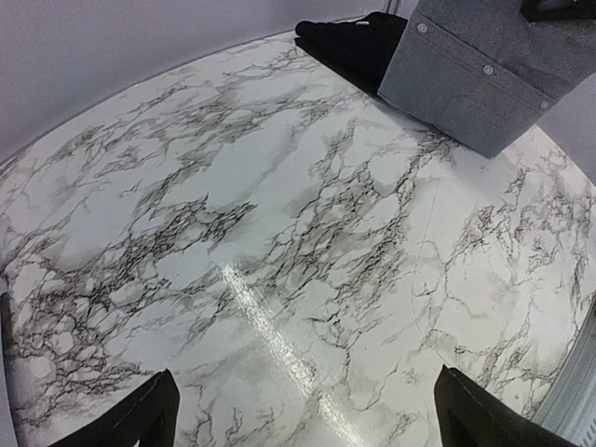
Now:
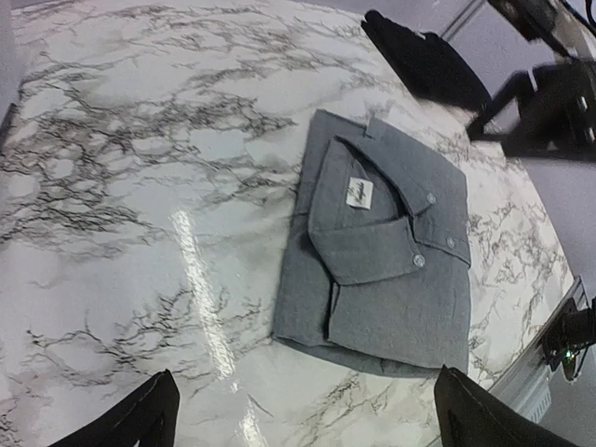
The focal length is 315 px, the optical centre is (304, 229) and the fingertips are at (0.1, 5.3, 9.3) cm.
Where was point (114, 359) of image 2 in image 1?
out of view
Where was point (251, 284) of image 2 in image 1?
[258, 397]
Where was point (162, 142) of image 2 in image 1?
[135, 287]
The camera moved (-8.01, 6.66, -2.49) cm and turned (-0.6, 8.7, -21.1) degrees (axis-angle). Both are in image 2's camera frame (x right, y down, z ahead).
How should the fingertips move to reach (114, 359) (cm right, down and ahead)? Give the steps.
Match in image 1: out of view, so can't triangulate
Depth by eye ≈ 19.2 cm
Right of the camera ≈ -14.2 cm
Down from the camera ≈ 9.7 cm
From the fingertips = (right, down, depth) − fingertips = (-14.2, 9.7, 19.2) − (0.1, 5.3, 9.3) = (-14.3, 4.4, 9.9) cm
Between the fingers? no
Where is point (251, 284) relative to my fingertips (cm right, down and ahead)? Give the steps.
Match in image 1: (258, 397)
Lens distortion: too large to triangulate
Depth by eye ≈ 25.8 cm
Right of the camera = (x − centre x) × depth / focal length = (251 − 304) × 25.8 / 315 = -4.3 cm
Down from the camera = (y − centre y) × depth / focal length = (284 − 229) × 25.8 / 315 = 4.5 cm
From the fingertips = (right, down, depth) − fingertips = (-4.3, 4.5, 25.8) − (0.1, 5.3, 9.3) = (-4.4, -0.8, 16.5) cm
Between the fingers? no
